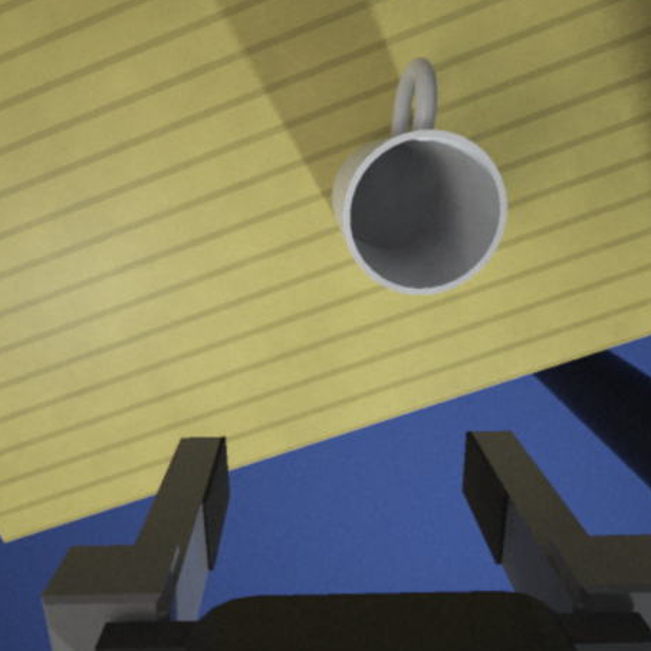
what is distance of the mug seen at (420, 199) to the camera 338 mm.
Give the depth of the spot at (325, 462) relative to the camera. 1248 mm.
How distant is the mug seen at (420, 199) from the spot at (270, 147)? 102 mm.
Taking depth into account, what's the distance between the spot at (413, 556) and the spot at (45, 447)? 1150 mm.
Tell me the distance from the camera to the spot at (270, 147). 328 mm.
Quick sanity check: the spot at (578, 515) more than 2200 mm out from the camera? No.
How far is the spot at (9, 403) from where the picture was taken? 378 mm.
Can you tell how far the spot at (462, 531) is from the camera? 1319 mm.
